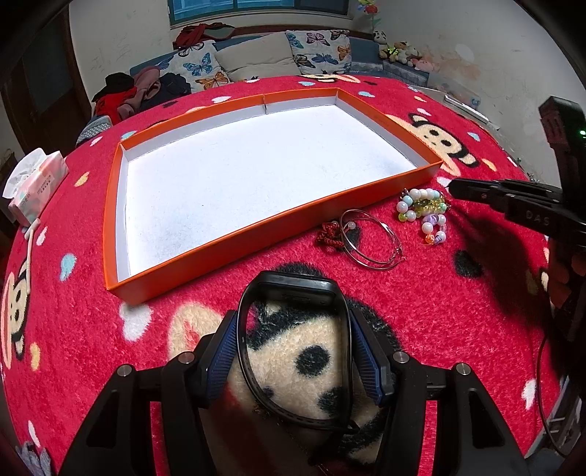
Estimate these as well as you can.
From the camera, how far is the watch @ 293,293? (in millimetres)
117 mm
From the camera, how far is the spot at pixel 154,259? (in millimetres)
140 mm
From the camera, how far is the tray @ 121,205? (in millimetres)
154 mm
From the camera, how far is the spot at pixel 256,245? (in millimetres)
140 mm
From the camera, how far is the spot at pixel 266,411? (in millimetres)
98 mm
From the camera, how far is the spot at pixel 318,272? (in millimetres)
142 mm
